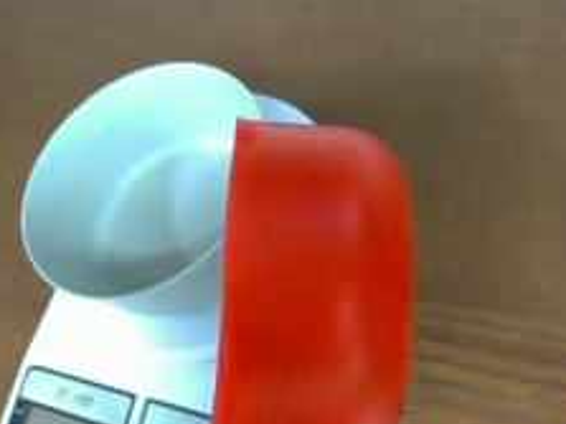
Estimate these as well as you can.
Say whether the spot at column 74, row 229 is located less than 16 centimeters from the camera that shot this. Write 1 for yes and 0 for no.
Answer:
0
The spot at column 293, row 46 and the spot at column 105, row 262: which is further from the camera?
Answer:
It would be the spot at column 293, row 46.
Let me know the depth of the spot at column 295, row 100. Use centimeters. A rough figure will do.
Answer:
Approximately 46 centimeters.
Which is nearer to the camera, would you say: the spot at column 82, row 95 or the spot at column 447, row 69?
Answer:
It looks like the spot at column 447, row 69 is nearer.
Report the point-to-point distance between the spot at column 519, row 8 and the spot at column 82, row 95. Use centimeters. A rough figure will do.
Answer:
Around 27 centimeters.
How far away from the viewer does the spot at column 519, row 8 sit (centimeters)? A rough figure will do.
Answer:
It's 44 centimeters away.
